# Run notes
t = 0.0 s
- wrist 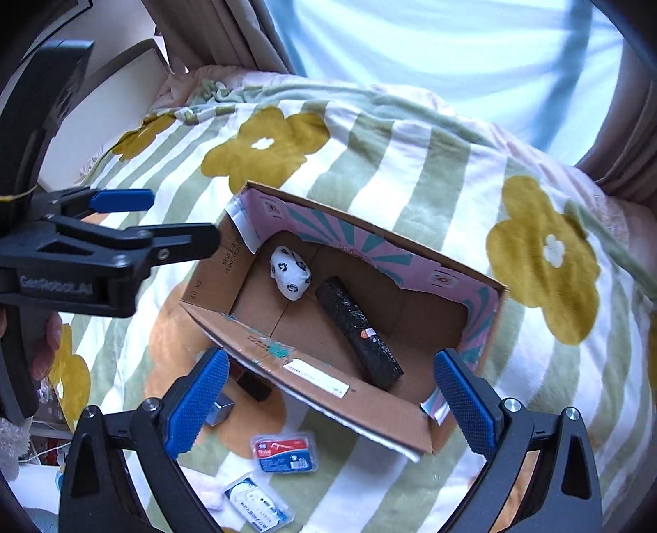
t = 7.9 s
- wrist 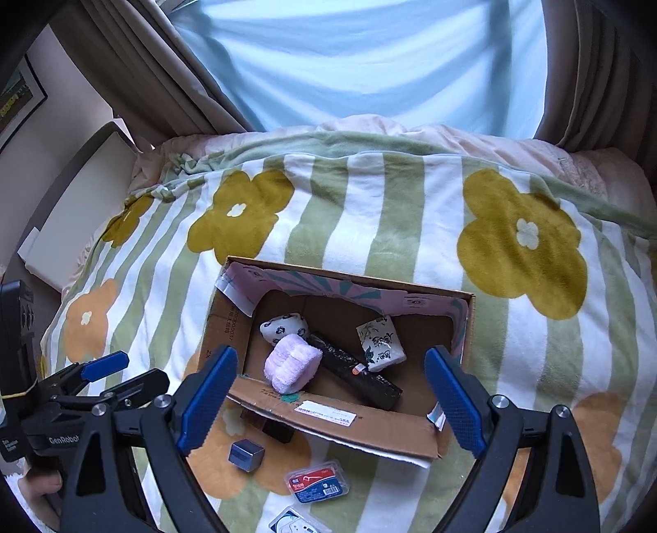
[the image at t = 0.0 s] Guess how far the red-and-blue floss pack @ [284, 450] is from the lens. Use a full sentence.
Measured from the camera, the red-and-blue floss pack @ [284, 450] is 243 millimetres away.

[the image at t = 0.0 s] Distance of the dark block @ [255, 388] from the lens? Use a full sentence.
Seen from the camera, the dark block @ [255, 388] lies at a depth of 291 millimetres.

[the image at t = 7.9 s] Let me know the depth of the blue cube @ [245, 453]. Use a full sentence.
The distance from the camera to the blue cube @ [245, 453] is 275 millimetres.

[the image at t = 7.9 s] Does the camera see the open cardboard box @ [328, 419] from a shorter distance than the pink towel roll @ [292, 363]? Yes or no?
Yes

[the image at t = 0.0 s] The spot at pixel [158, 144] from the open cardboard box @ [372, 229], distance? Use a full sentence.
The estimated distance from the open cardboard box @ [372, 229] to the spot at pixel [158, 144] is 748 millimetres.

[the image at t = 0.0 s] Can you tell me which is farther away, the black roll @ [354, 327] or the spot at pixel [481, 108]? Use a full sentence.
Checking the black roll @ [354, 327] against the spot at pixel [481, 108], the farther from the camera turns out to be the spot at pixel [481, 108].

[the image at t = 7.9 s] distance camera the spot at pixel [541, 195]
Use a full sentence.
The estimated depth of the spot at pixel [541, 195] from the camera is 331 millimetres.

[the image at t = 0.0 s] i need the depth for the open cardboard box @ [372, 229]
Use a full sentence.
The open cardboard box @ [372, 229] sits 247 millimetres from the camera.

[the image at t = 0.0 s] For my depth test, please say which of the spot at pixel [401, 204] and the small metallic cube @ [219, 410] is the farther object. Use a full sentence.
Checking the spot at pixel [401, 204] against the small metallic cube @ [219, 410], the farther from the camera turns out to be the spot at pixel [401, 204].

